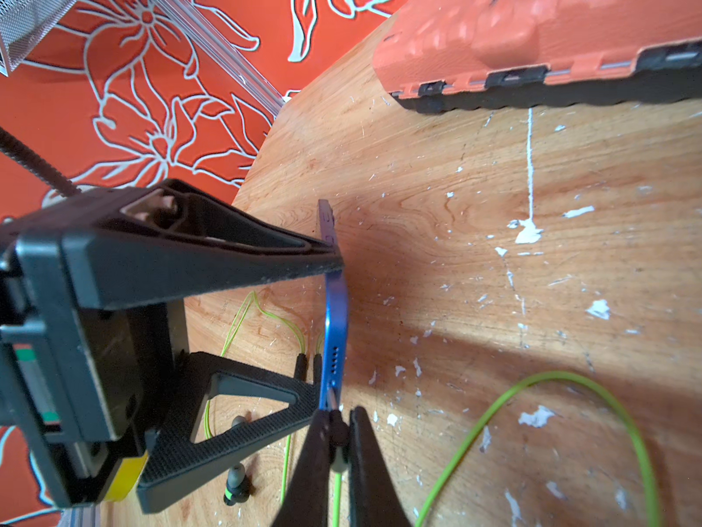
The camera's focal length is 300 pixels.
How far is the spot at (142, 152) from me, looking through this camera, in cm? approximately 53.2 cm
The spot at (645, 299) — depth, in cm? approximately 10.7 cm
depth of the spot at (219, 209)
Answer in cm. approximately 12.6 cm
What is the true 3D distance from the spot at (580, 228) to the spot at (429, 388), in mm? approximately 95 mm
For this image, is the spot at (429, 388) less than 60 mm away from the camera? no
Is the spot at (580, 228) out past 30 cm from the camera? no
